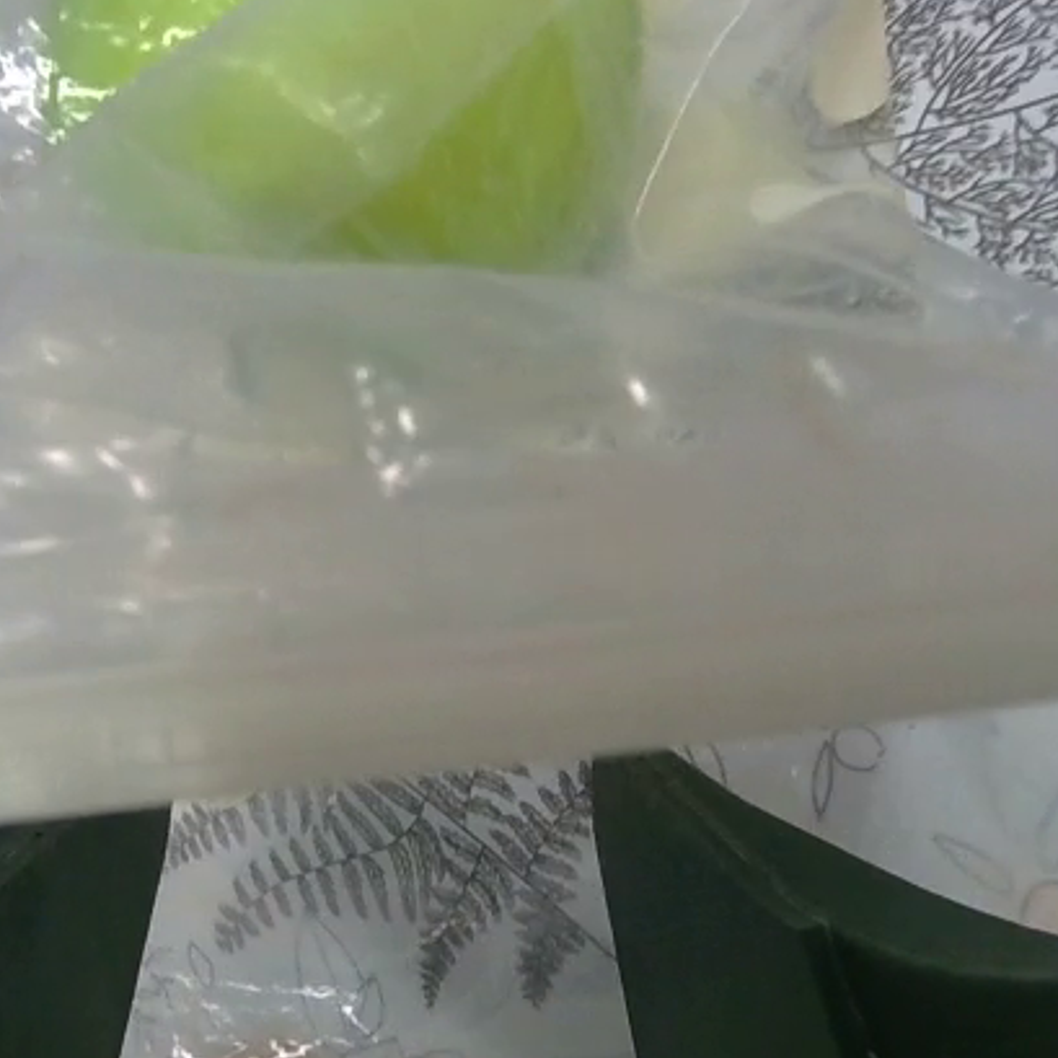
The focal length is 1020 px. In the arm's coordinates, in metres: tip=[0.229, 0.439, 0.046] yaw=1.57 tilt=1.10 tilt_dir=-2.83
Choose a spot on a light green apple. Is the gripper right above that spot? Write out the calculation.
Light green apple: pixel (425, 125)
Where the gripper would land: (447, 748)
Offset right in the image ~ 0.007 m (as if seen from straight overhead; perspective puts the point's pixel left of the landing spot)
Offset up in the image ~ 0.098 m
Image right, in the arm's axes = (cos(yaw), sin(yaw)) = (cos(1.57), sin(1.57)) = (0.001, 1.000)
Image up, in the arm's axes = (-sin(yaw), cos(yaw)) = (-1.000, 0.001)
Move = offset right * image right + offset up * image up = 0.007 * (0.001, 1.000) + 0.098 * (-1.000, 0.001) = (-0.098, 0.007) m
New position = tip + move = (0.229, 0.439) + (-0.098, 0.007) = (0.131, 0.446) m
Length of the move = sqrt((-0.098)**2 + 0.007**2) = 0.098 m
Lined up (within 0.02 m)? 0.098 >= 0.02, so no
